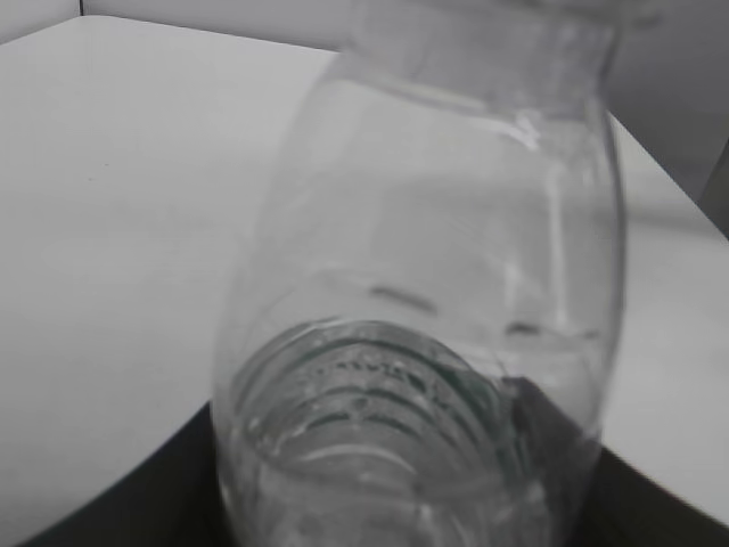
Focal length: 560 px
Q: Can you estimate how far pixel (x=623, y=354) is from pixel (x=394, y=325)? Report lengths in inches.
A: 4.0 inches.
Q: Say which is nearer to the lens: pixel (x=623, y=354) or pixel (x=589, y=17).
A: Pixel (x=623, y=354).
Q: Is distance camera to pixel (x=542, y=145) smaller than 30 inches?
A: Yes.
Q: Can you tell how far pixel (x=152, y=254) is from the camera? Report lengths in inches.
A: 10.5 inches.
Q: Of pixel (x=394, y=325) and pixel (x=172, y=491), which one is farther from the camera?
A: Pixel (x=394, y=325).
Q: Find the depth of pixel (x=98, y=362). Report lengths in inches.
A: 8.1 inches.
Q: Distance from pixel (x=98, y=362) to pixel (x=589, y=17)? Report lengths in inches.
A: 23.4 inches.
